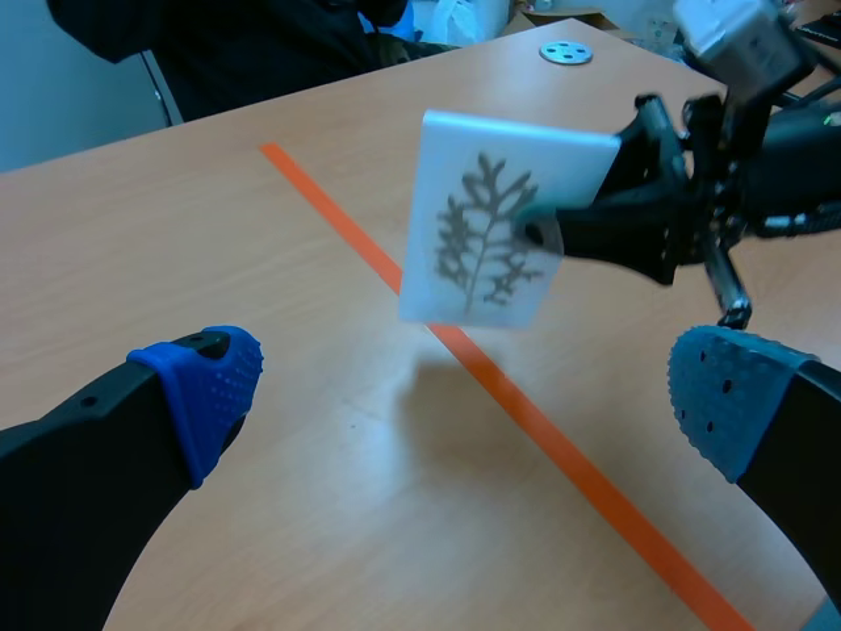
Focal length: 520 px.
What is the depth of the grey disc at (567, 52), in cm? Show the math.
Real span ~ 6.7 cm
Endpoints: (540, 52), (591, 52)
Span in the image = 591 - 540 = 51 px
Depth = focal length * real span / span in the image = 520 * 6.7 / 51 = 68.3 cm
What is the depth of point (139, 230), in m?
0.45
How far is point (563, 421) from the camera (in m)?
0.34
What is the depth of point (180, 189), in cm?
48.3
